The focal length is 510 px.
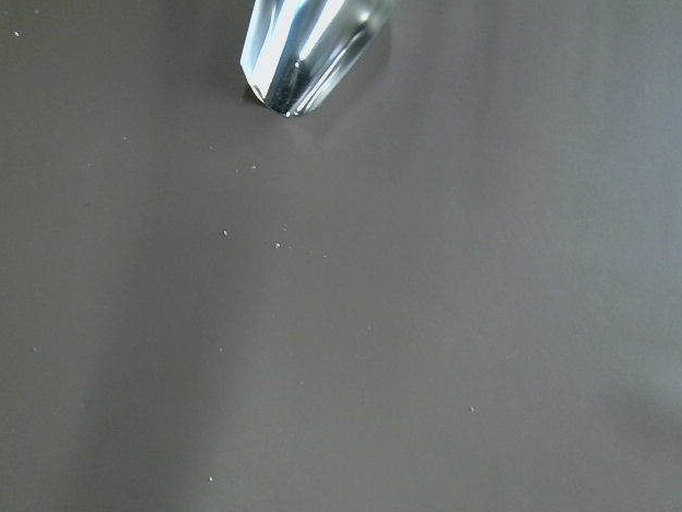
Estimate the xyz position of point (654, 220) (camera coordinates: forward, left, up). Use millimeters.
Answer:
(388, -241, 27)

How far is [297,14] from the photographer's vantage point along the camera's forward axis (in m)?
0.369

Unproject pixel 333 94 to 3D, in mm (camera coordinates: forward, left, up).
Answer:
(391, 6, 125)

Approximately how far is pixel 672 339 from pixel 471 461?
179 millimetres

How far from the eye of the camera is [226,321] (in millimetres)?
379

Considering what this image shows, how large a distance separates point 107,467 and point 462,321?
0.932 feet

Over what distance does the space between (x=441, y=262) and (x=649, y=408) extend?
0.627 feet

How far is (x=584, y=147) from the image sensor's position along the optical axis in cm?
39.1

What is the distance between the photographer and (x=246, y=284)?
1.249 ft

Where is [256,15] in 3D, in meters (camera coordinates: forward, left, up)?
(0.366, 0.061, 0.174)

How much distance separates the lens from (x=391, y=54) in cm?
39.4

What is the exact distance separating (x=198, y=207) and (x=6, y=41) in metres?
0.200

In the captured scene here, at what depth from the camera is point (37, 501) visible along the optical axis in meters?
0.368

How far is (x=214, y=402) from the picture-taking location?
0.375 meters

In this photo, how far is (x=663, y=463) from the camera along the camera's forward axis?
0.376 meters

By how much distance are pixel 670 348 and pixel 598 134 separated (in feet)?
0.566

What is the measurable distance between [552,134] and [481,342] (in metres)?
0.171

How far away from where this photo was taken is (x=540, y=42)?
39.6 cm
